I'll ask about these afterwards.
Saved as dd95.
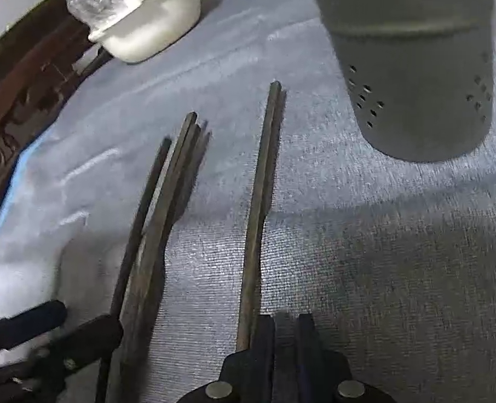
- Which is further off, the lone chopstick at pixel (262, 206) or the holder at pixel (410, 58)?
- The lone chopstick
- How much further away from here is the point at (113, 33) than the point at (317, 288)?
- Around 26.6 centimeters
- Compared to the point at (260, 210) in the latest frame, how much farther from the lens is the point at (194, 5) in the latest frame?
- Around 26.5 centimeters
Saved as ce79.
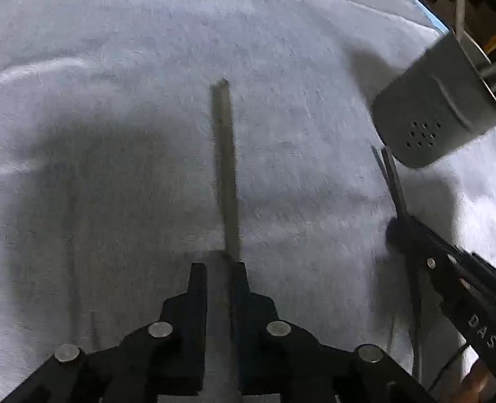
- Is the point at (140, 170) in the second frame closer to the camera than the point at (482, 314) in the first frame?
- Nope
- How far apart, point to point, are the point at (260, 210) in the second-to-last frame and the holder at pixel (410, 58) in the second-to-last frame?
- Around 9.7 centimeters
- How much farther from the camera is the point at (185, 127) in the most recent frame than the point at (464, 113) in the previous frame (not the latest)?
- 4.6 centimeters
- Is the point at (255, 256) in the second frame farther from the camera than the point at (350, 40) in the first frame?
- Yep
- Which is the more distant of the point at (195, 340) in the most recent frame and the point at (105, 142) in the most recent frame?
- The point at (105, 142) in the most recent frame
